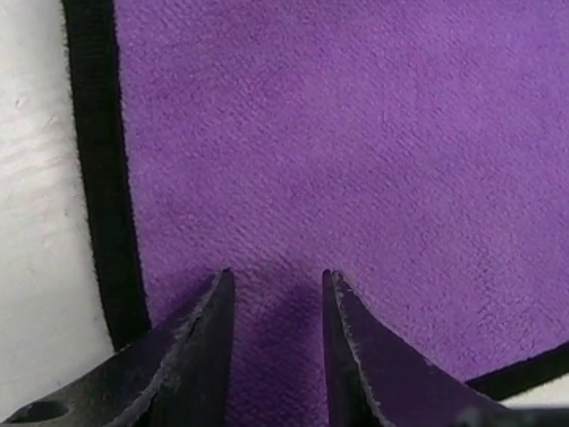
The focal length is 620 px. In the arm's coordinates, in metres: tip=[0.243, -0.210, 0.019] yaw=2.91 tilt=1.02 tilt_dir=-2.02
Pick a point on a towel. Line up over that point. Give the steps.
Towel: at (519, 111)
Spot straight below the gripper: (271, 280)
Offset right in the image ≈ 0.076 m
Offset up in the image ≈ 0.050 m
Image right, in the arm's axes = (cos(yaw), sin(yaw)) = (cos(2.91), sin(2.91)) = (-0.973, 0.230)
Image up, in the arm's axes = (-sin(yaw), cos(yaw)) = (-0.230, -0.973)
Move = offset right × image right + offset up × image up = 0.076 × (-0.973, 0.230) + 0.050 × (-0.230, -0.973) = (-0.085, -0.031) m
Target = tip + move = (0.243, -0.210) + (-0.085, -0.031) = (0.158, -0.241) m
Length of the move = √((-0.085)² + (-0.031)²) = 0.090 m
Lined up before the move (within 0.02 m)? 0.090 ≥ 0.02, so no
